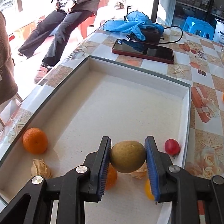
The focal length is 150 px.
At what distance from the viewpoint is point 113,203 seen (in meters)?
0.15

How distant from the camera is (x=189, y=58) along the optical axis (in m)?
0.36

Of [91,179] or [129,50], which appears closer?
[91,179]

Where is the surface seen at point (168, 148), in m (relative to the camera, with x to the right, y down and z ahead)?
(0.075, 0.049, 0.186)

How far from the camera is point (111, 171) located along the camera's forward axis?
0.15 meters

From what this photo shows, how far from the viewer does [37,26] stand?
1186mm

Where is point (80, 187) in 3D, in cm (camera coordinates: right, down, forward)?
(-1.7, 3.9, 7.1)

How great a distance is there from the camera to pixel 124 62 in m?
0.34

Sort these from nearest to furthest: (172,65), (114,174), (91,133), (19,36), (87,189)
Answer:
1. (87,189)
2. (114,174)
3. (91,133)
4. (172,65)
5. (19,36)

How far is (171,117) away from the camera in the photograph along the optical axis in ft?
0.78

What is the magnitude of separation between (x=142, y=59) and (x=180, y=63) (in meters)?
0.10

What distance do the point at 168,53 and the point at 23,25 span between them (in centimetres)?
162.3

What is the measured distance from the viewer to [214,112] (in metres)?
0.24

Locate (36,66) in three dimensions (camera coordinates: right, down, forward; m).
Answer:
(-0.724, -0.420, 1.246)

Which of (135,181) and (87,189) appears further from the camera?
(135,181)

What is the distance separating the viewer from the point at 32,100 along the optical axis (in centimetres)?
24.7

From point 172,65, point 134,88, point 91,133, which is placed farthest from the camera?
point 172,65

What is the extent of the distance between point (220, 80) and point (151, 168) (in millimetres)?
362

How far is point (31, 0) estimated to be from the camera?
51.39 inches

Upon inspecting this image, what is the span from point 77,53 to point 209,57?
40.4 centimetres

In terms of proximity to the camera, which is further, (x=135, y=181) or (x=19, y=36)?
(x=19, y=36)

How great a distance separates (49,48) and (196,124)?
1.28 meters

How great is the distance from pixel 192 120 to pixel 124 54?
8.87 inches
